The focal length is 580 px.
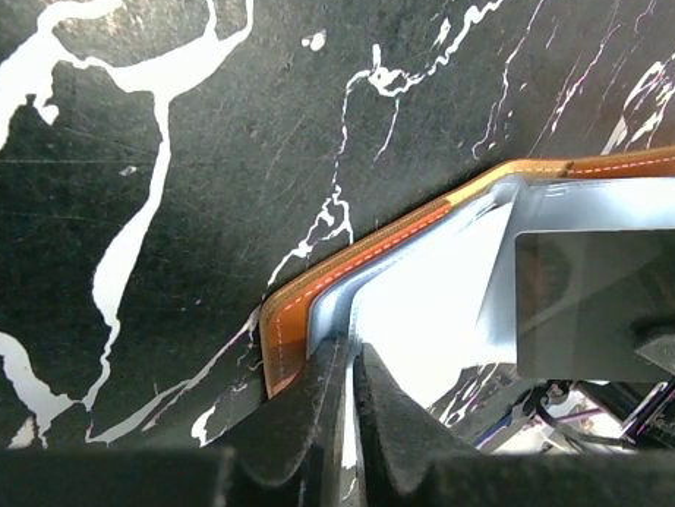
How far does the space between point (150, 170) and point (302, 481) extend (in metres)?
0.049

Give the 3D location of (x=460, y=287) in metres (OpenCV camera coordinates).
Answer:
(0.037, 0.010, 0.170)

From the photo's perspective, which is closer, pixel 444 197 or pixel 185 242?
pixel 185 242

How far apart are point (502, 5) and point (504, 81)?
0.073 feet

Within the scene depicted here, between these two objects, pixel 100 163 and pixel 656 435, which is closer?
pixel 100 163

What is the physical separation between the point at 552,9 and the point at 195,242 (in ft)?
0.320

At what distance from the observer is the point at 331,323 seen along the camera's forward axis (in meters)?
0.135

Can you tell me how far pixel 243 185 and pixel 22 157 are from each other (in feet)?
0.119

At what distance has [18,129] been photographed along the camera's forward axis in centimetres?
6.9

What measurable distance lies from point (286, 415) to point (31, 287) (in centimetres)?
4.2

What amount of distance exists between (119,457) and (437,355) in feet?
0.530

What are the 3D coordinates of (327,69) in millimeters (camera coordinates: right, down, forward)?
(-2, -30, 97)

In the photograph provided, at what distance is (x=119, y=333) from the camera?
0.100 m

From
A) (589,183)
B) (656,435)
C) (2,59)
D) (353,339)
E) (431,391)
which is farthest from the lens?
(656,435)

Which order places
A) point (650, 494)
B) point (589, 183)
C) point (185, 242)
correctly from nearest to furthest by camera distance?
point (650, 494)
point (185, 242)
point (589, 183)

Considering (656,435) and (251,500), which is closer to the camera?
(251,500)

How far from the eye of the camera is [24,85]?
6.6 cm

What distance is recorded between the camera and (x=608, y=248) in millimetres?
168

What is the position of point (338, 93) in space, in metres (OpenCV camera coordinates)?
(0.000, -0.028, 0.102)

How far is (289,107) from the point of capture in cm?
9.6

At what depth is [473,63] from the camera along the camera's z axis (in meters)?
0.124

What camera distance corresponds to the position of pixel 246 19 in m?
0.081

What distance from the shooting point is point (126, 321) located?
0.328 ft
